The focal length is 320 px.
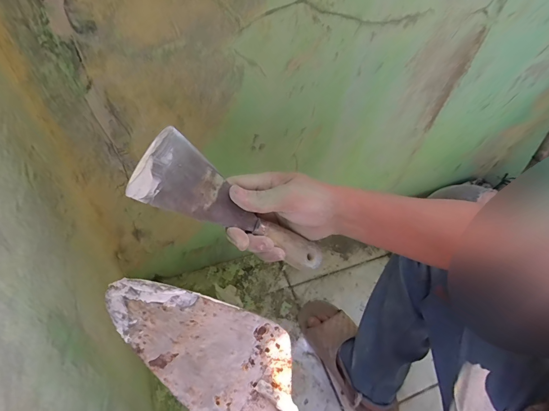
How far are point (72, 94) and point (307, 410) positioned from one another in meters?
0.65

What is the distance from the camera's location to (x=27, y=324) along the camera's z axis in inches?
9.14

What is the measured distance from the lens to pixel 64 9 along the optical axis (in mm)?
305

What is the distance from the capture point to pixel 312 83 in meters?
0.47

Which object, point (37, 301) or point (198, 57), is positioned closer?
point (37, 301)

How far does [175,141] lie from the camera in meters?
0.27

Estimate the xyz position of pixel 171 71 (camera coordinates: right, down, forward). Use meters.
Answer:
(-0.124, -0.162, 0.389)

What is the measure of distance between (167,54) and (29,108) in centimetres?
15.7

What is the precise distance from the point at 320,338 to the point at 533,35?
744 millimetres

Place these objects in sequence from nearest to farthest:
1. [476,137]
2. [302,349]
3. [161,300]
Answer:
[161,300], [302,349], [476,137]

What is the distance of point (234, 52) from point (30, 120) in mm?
237

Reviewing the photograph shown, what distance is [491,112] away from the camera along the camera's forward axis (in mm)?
795

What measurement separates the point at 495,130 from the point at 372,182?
418 millimetres

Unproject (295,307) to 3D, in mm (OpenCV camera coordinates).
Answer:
(48, 234, 741)

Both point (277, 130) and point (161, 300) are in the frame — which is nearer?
point (161, 300)

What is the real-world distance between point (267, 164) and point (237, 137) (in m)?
0.08

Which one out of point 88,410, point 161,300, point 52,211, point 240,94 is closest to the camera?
point 161,300

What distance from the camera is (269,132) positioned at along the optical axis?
1.698 ft

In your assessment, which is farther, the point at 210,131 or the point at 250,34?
the point at 210,131

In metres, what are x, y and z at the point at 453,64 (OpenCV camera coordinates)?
(0.306, -0.242, 0.551)

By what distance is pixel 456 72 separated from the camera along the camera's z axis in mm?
566

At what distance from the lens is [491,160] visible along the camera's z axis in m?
0.97

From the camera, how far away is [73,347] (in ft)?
1.00
